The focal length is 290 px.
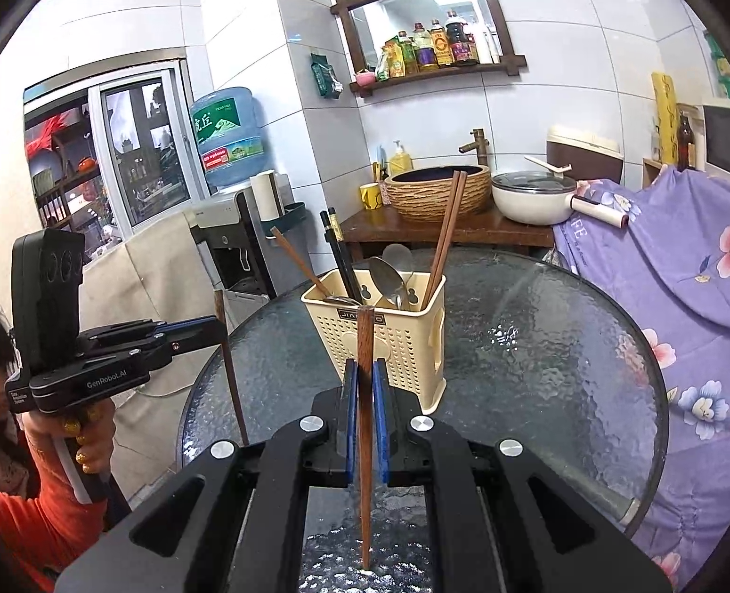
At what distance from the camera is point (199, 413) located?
385 mm

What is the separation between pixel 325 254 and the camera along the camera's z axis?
47.62 inches

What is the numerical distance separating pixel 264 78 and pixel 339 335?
1.119 meters

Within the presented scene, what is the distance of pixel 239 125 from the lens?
851 millimetres

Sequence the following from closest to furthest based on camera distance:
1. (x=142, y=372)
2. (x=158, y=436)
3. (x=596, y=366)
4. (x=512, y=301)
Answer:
(x=142, y=372)
(x=596, y=366)
(x=512, y=301)
(x=158, y=436)

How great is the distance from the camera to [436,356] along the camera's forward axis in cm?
31.4

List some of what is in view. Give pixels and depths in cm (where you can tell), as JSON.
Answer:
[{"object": "purple floral cloth", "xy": [669, 271]}, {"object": "basket", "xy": [387, 346], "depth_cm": 28.4}]

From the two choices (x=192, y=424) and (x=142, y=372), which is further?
(x=192, y=424)

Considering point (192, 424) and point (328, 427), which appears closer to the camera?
point (328, 427)

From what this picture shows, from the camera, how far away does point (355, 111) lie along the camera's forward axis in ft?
3.759

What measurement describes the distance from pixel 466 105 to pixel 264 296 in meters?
1.140

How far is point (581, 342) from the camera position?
0.343 metres

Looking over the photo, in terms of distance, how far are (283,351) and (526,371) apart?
0.394 metres

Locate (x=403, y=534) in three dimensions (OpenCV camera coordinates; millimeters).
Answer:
(36, 224, 202)

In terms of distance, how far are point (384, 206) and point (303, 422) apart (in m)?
1.238

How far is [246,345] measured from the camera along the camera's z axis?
1.746 feet

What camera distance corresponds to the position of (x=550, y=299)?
1.468ft

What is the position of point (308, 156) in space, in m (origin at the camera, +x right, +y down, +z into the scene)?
(-0.213, -0.526, 0.986)
